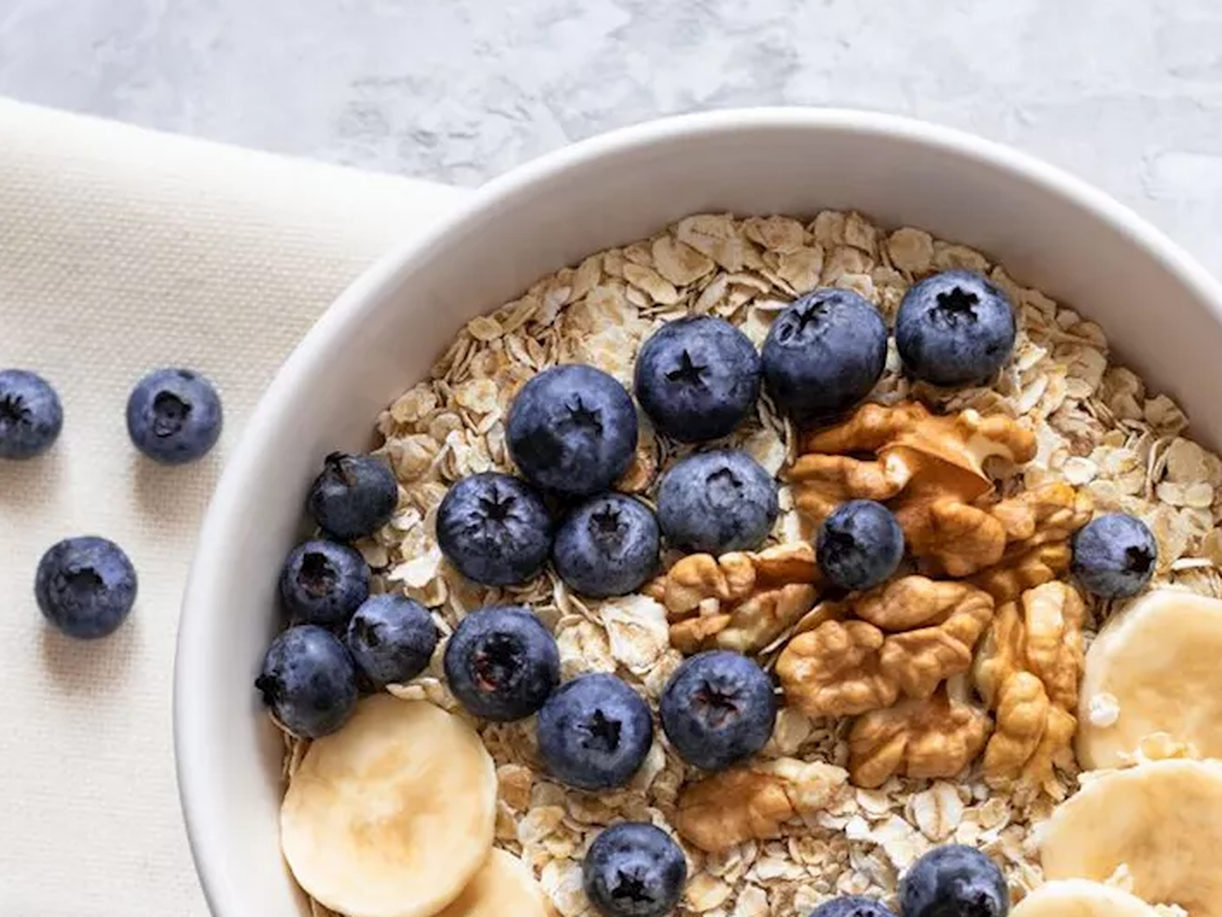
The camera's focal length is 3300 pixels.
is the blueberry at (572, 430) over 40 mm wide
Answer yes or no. no
